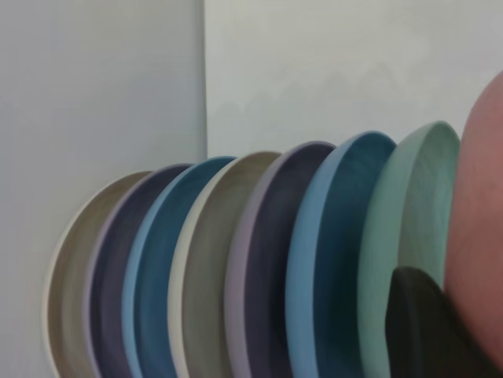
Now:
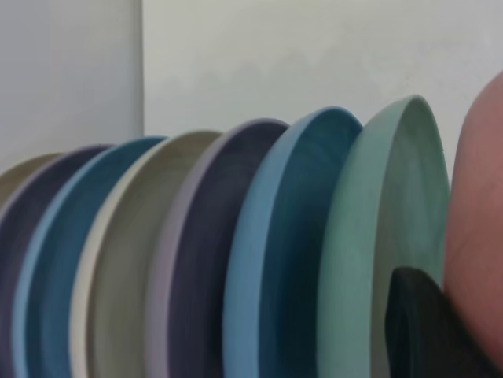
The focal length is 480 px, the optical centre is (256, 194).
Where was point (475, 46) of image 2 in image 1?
out of view
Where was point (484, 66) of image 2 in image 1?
out of view
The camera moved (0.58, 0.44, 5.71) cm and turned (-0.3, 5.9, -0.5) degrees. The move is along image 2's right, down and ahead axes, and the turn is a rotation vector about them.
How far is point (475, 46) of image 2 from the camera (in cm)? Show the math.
Same point in image 1: out of view, so can't triangulate
Depth by eye ≈ 32.8 cm
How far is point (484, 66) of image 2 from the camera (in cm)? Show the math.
Same point in image 1: out of view, so can't triangulate
Depth by eye ≈ 32.5 cm
